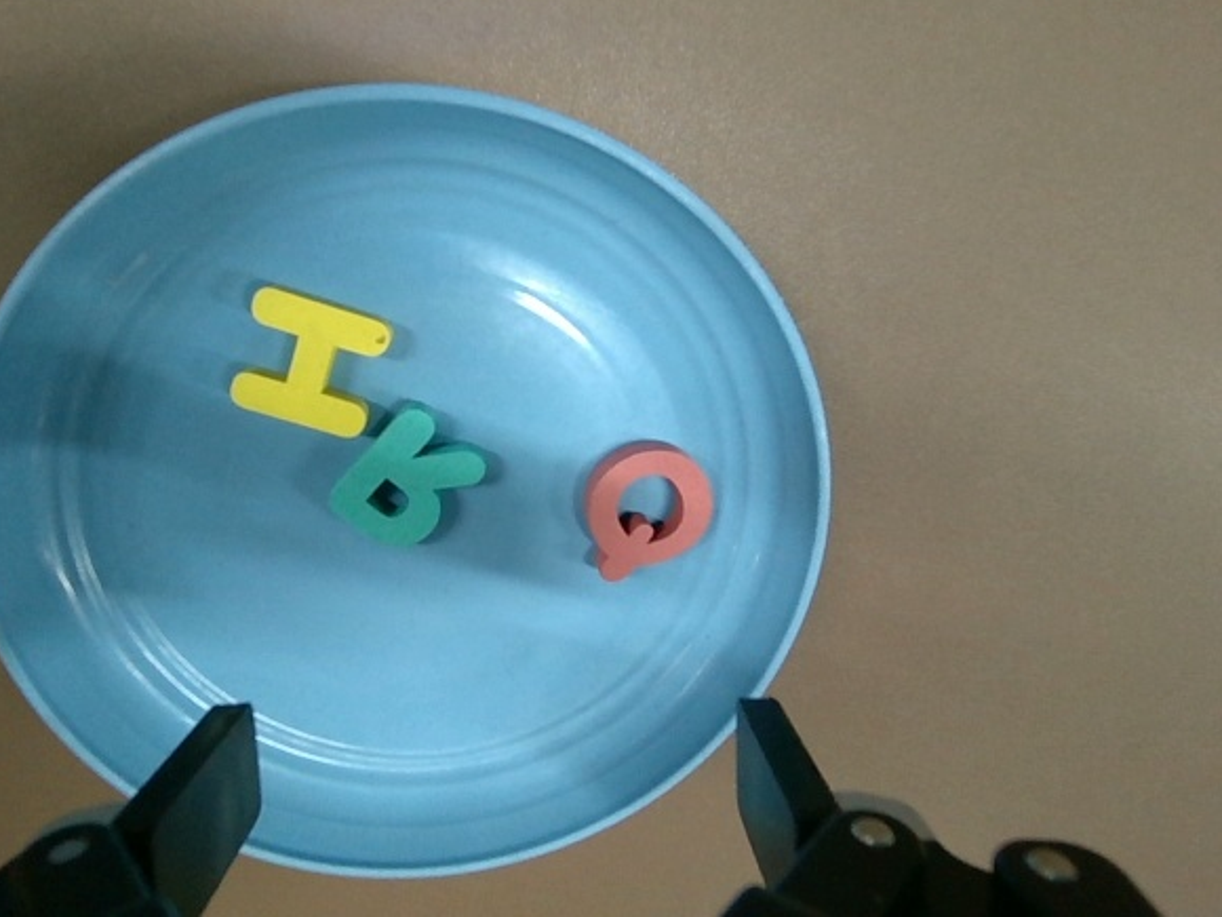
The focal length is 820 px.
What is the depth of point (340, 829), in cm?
21.5
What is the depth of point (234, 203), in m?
0.17
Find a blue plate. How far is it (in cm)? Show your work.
Location: (569, 220)
Endpoints: (10, 287), (776, 670)
Size in the image = sqrt((776 - 10)**2 + (670 - 287)**2) = 856 px
Real size ~ 19.4 cm
Distance from the camera = focal length * real size / size in the image = 820 * 19.4 / 856 = 18.6 cm
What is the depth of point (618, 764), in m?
0.22
